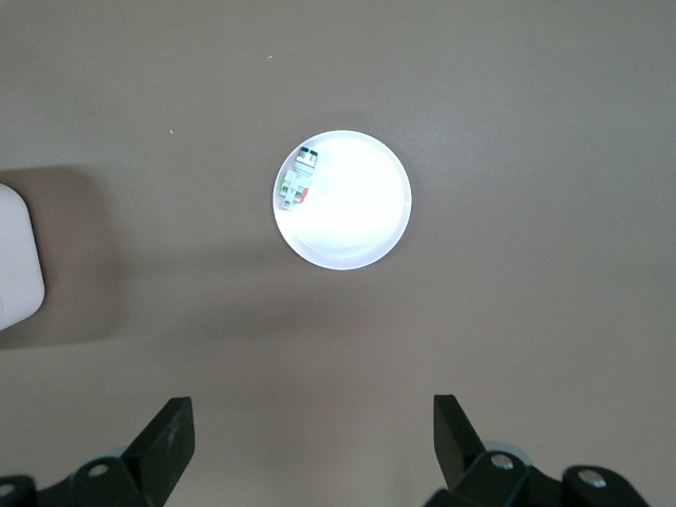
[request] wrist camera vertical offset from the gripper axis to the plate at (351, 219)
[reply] Up 62 mm
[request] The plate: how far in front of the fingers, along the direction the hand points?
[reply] 410 mm
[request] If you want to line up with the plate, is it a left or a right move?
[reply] Right
